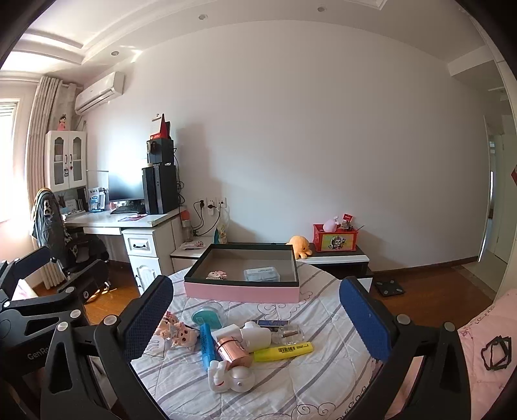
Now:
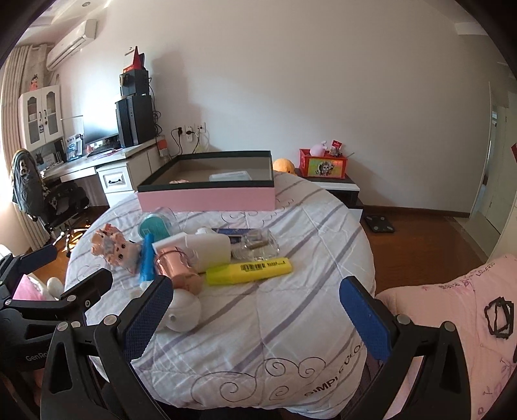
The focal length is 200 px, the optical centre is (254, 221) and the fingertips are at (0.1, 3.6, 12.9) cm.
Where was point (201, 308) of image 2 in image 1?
[255, 377]
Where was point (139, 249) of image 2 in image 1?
[197, 334]
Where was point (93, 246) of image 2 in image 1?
[163, 331]
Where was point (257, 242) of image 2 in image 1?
[288, 331]
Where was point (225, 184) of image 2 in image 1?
[260, 284]
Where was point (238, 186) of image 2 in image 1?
[270, 286]
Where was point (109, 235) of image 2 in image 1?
[171, 322]
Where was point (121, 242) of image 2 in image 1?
[184, 329]
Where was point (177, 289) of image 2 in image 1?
[237, 366]
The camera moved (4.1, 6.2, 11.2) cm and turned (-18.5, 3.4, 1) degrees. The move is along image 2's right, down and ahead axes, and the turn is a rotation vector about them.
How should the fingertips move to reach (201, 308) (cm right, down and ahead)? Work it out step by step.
In image 1: (255, 377)
Lens distortion: too large to triangulate
Depth by eye ≈ 19.5 cm
Right of the camera ≈ -5.7 cm
Down from the camera ≈ 9.4 cm
Offset = (right, down, depth) - fingertips = (-5.7, 9.4, 19.5) - (0.1, 3.6, 12.9) = (-5.8, 5.8, 6.6) cm
Would closing now pinch that exact spot? no
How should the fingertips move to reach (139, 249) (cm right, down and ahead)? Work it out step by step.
In image 1: (197, 334)
Lens distortion: too large to triangulate
Depth by eye ≈ 25.0 cm
Right of the camera ≈ -16.6 cm
Down from the camera ≈ 4.0 cm
Offset = (right, down, depth) - fingertips = (-16.6, 4.0, 25.0) - (0.1, 3.6, 12.9) = (-16.7, 0.4, 12.1) cm
Would closing now pinch that exact spot? no
